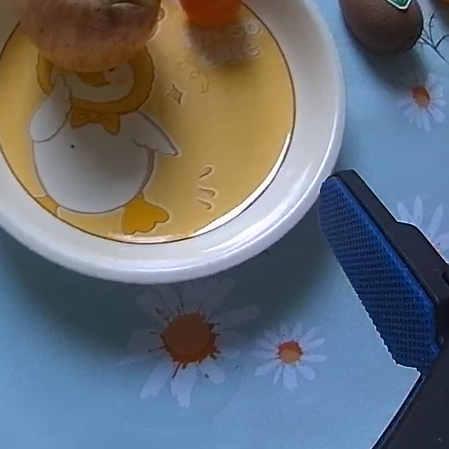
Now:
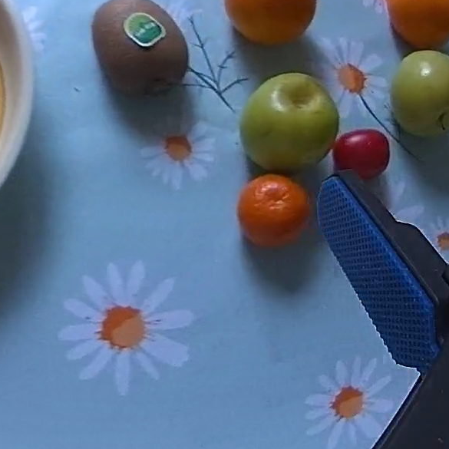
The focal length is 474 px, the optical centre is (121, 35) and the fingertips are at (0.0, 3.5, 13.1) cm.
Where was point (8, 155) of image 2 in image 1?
[339, 122]
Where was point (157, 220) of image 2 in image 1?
[422, 159]
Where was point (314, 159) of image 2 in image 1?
out of view
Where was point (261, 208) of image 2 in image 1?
out of view
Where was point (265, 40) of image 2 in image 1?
out of view
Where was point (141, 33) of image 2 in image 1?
out of view
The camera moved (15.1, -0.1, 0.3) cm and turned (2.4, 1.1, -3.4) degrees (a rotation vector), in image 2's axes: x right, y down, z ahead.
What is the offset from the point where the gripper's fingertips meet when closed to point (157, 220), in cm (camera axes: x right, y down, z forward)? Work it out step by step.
Same point in image 1: (422, 159)
Lens distortion: too large to triangulate
Depth ≈ 23.0 cm
Right of the camera ≈ 1.8 cm
Down from the camera ≈ 9.5 cm
From the fingertips = (right, down, depth) − fingertips = (1.8, 9.5, 23.0) − (0.0, 3.5, 13.1) = (1.8, 6.0, 9.9) cm
Between the fingers? no
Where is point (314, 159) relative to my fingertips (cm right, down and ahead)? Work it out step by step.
Same point in image 1: out of view, so can't triangulate
Depth ≈ 22.0 cm
Right of the camera ≈ 9.7 cm
Down from the camera ≈ 6.3 cm
From the fingertips = (right, down, depth) − fingertips = (9.7, 6.3, 22.0) − (0.0, 3.5, 13.1) = (9.7, 2.8, 8.9) cm
Between the fingers? no
